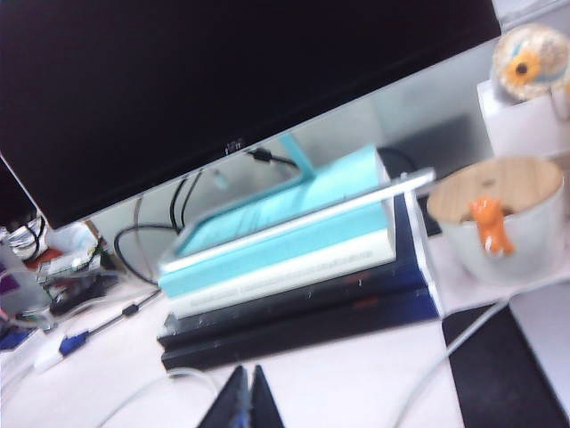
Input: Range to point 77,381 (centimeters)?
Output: 53.1 centimeters.
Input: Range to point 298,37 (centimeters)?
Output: 37.0 centimeters.
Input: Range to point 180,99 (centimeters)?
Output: 41.3 centimeters.
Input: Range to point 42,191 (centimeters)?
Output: 48.7 centimeters.
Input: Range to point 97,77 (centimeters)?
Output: 41.7 centimeters.
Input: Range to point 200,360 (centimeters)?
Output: 42.4 centimeters.
